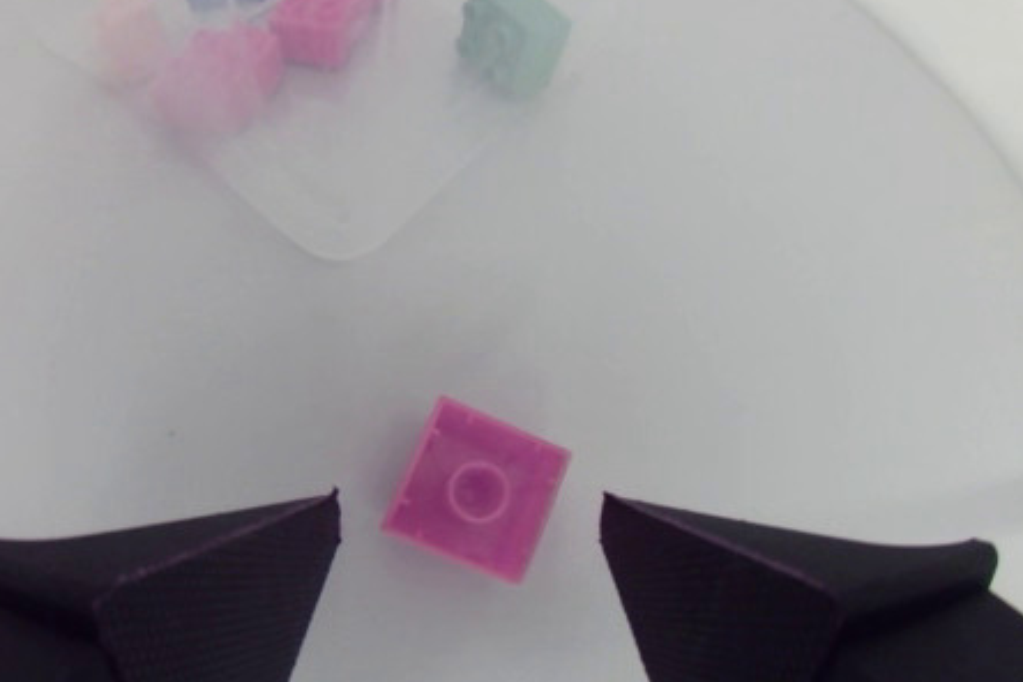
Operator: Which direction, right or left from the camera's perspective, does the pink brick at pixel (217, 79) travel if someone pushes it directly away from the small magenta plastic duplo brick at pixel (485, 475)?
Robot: Left.
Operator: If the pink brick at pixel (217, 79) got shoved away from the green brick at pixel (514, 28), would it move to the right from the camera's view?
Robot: No.
